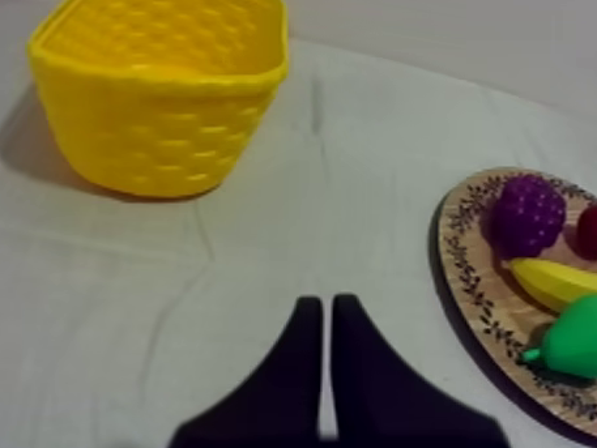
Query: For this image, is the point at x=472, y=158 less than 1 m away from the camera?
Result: Yep
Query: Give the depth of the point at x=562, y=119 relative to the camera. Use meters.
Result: Approximately 0.685 m.
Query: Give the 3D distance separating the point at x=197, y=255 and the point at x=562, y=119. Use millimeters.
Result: They're about 603 mm apart.
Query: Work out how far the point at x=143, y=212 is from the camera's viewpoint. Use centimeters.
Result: Roughly 37.6 cm.
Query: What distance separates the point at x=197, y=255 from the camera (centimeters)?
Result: Roughly 35.9 cm.
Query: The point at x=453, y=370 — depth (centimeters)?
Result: Looks like 33.1 cm.
